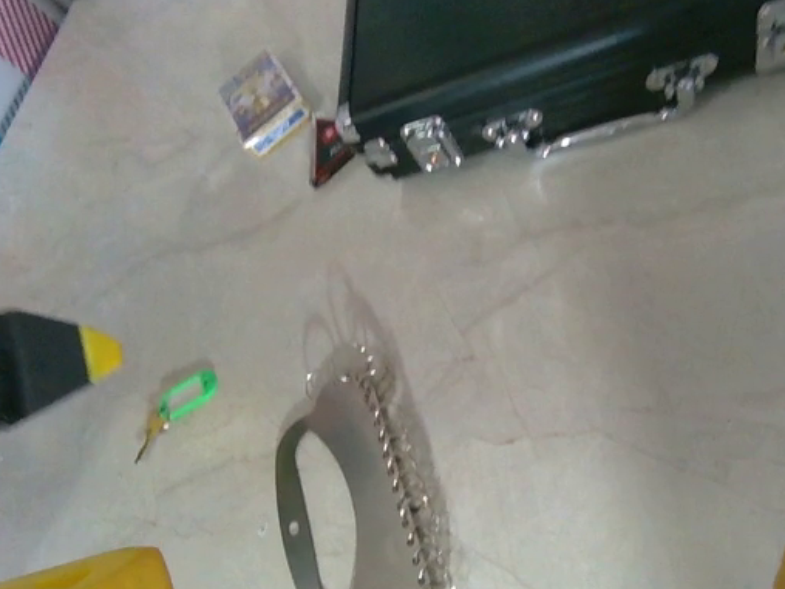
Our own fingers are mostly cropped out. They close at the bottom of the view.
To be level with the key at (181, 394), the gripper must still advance 296mm.
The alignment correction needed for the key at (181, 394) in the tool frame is 198mm to the left and 143mm down.
